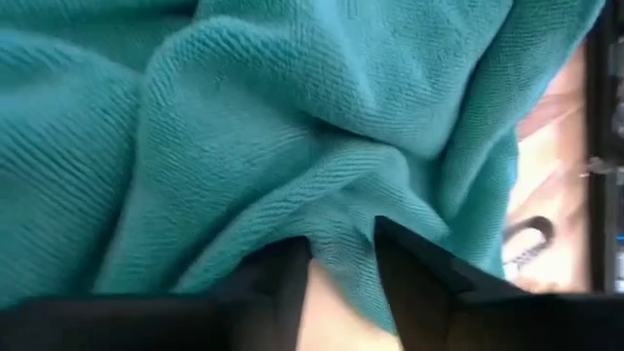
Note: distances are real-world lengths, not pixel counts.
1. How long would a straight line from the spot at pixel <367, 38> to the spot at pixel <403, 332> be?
Approx. 8.7 centimeters
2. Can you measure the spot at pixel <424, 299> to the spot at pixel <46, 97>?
Approx. 9.1 centimeters
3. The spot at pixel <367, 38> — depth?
Approx. 10.1 centimeters
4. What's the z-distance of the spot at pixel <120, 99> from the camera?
Approx. 7.3 centimeters
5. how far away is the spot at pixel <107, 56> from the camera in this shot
Approx. 7.6 centimeters
